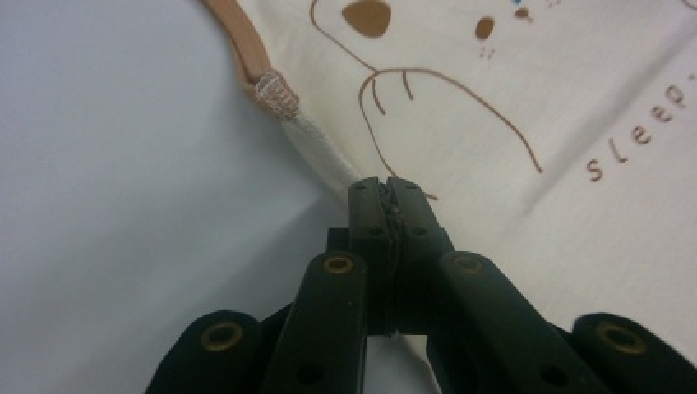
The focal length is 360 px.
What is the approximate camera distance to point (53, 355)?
101 millimetres

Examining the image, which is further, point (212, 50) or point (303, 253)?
point (212, 50)

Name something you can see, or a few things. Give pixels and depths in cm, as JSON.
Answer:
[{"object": "brown armhole binding", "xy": [249, 50], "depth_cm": 13.9}]

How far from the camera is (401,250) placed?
0.081 metres

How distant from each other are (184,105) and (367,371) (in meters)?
0.111

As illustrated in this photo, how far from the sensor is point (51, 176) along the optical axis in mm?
119

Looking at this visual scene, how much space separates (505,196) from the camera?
0.405 feet

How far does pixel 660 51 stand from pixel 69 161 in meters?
0.236

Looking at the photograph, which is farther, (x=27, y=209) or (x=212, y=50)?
(x=212, y=50)

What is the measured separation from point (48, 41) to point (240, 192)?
0.103 m

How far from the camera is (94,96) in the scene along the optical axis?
5.16 inches

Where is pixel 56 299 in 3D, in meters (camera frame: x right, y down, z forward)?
(-0.087, 0.031, 0.106)

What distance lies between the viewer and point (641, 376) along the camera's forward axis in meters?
0.051

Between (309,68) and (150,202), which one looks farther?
(309,68)

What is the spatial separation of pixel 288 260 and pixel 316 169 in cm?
3.0

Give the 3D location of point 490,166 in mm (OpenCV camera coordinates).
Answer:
(51, -11, 127)

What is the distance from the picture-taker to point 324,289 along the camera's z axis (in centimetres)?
6.5

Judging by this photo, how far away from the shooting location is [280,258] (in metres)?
0.113
